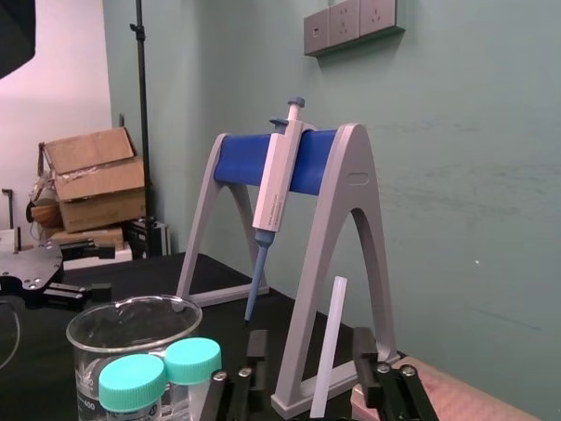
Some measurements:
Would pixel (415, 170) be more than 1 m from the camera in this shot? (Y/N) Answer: N.
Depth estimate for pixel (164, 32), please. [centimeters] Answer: 165.6 cm.
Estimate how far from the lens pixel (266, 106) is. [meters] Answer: 1.092 m.
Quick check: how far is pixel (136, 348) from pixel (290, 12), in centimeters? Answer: 96.4 cm.
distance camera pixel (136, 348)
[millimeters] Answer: 231 mm.
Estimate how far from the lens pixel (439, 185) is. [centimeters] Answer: 67.8 cm.
